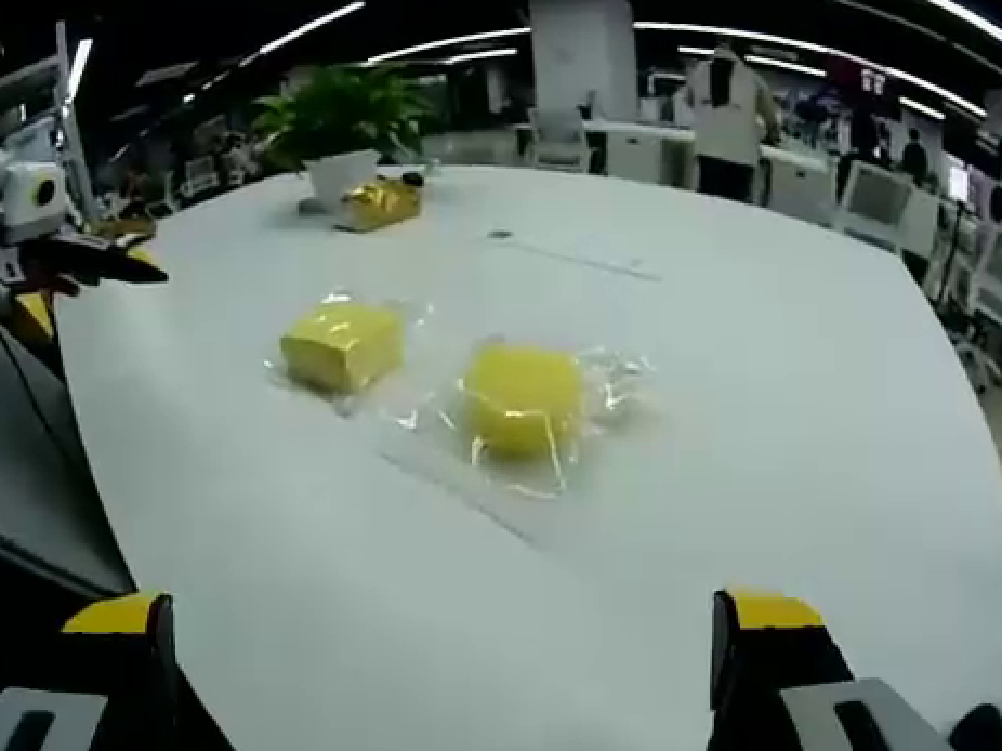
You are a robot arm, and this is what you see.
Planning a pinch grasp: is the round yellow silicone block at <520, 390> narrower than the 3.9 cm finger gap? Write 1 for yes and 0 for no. 0
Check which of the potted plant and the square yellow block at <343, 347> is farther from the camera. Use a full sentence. Ranking the potted plant and the square yellow block at <343, 347> by depth, the farther comes out as the potted plant.
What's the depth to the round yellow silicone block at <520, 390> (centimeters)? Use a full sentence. Seen from the camera, the round yellow silicone block at <520, 390> lies at a depth of 27.2 cm.
